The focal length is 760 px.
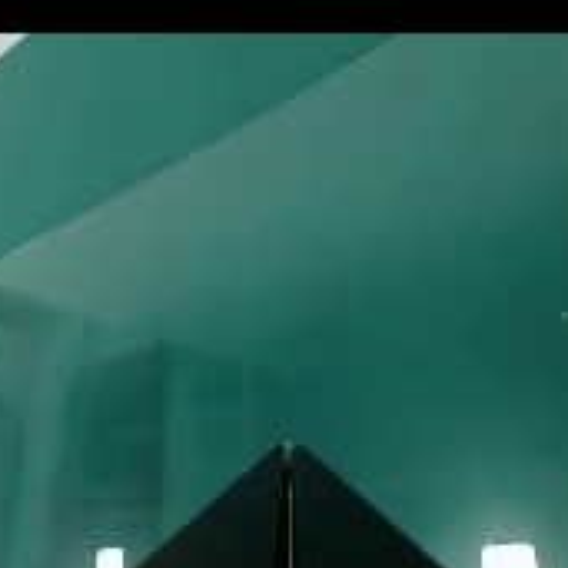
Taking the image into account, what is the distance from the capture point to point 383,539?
11.7cm

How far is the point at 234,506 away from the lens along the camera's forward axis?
12.9cm

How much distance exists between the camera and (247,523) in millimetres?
122

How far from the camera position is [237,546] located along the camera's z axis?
0.113 meters

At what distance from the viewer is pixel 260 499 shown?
13.2 centimetres

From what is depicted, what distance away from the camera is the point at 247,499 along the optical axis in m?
0.132

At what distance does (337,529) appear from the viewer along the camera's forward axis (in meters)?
0.119
